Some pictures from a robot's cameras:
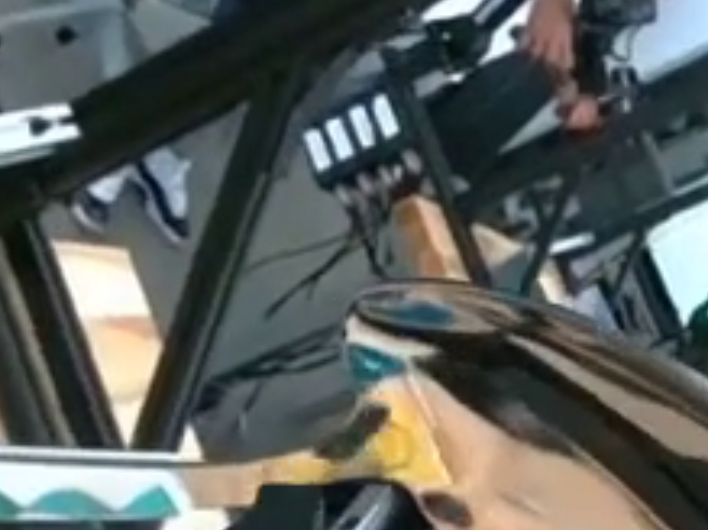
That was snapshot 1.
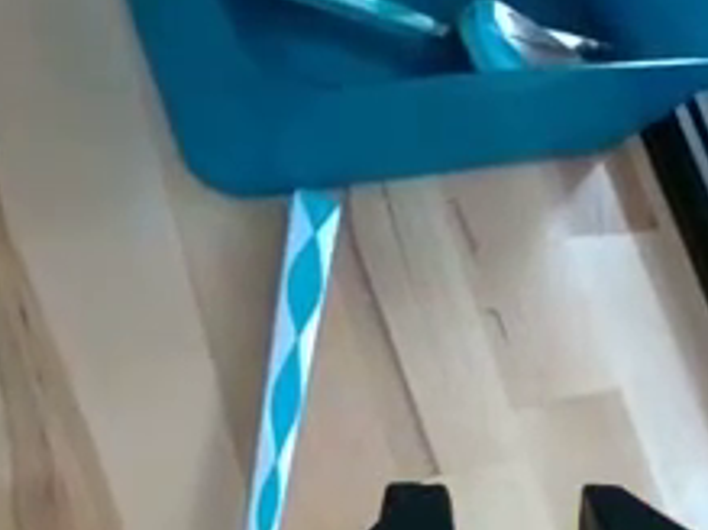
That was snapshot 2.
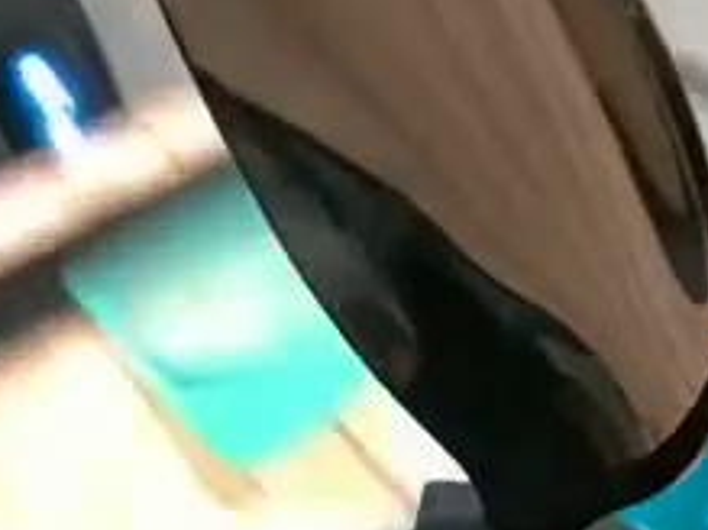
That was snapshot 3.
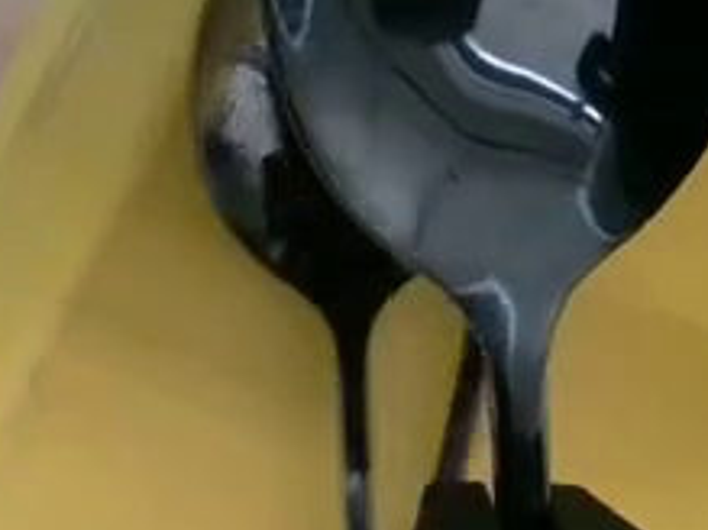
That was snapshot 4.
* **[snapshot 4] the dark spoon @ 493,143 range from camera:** 9cm
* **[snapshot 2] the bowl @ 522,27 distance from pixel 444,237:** 8cm
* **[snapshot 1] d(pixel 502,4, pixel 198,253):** 125cm
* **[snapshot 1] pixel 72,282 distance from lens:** 70cm
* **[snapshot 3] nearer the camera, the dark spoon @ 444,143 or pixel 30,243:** the dark spoon @ 444,143
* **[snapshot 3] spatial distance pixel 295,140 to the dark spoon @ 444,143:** 1cm
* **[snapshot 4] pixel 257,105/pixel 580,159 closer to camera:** pixel 580,159
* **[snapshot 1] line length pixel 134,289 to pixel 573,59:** 114cm
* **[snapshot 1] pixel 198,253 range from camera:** 55cm
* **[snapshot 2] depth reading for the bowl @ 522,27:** 36cm
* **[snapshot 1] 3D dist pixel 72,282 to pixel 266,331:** 106cm
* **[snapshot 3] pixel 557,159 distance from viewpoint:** 8cm
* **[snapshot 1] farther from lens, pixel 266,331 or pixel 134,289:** pixel 266,331
